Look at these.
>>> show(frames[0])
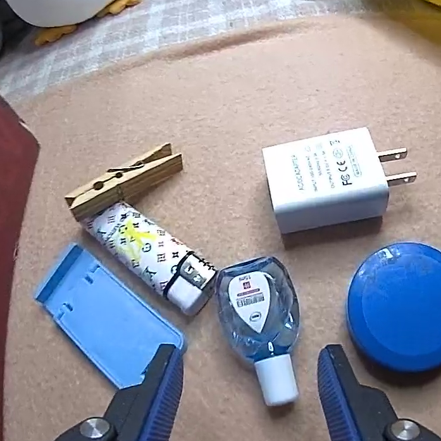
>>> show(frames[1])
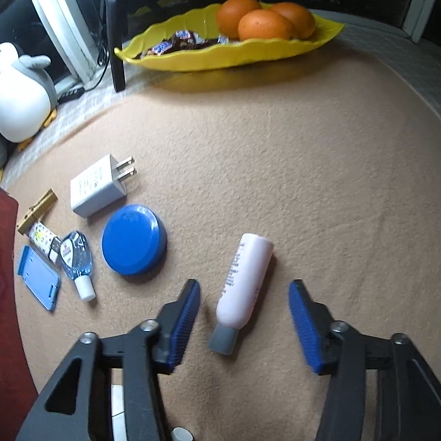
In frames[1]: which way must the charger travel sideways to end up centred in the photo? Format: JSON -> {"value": "right"}
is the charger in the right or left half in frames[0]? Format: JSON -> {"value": "right"}
